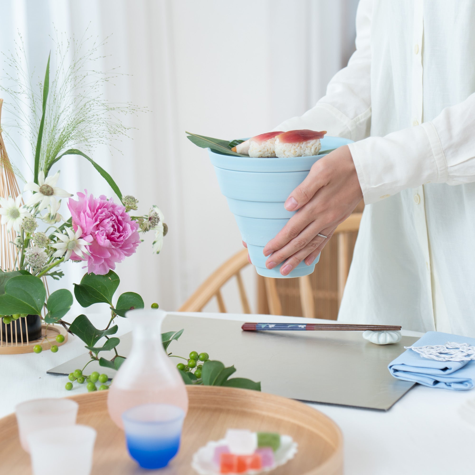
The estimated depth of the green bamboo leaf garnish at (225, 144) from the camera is 122.6 centimetres.
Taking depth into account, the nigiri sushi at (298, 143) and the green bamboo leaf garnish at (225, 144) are 14.8 centimetres apart.
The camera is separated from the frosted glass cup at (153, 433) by 80.4 centimetres.
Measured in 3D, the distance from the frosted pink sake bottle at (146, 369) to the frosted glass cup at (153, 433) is 6.3 centimetres.
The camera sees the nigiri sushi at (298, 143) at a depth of 111.7 centimetres.
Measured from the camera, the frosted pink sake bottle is 81.9 centimetres away.
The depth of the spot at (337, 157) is 115.1 centimetres.
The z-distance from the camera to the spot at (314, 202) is 115.6 centimetres.
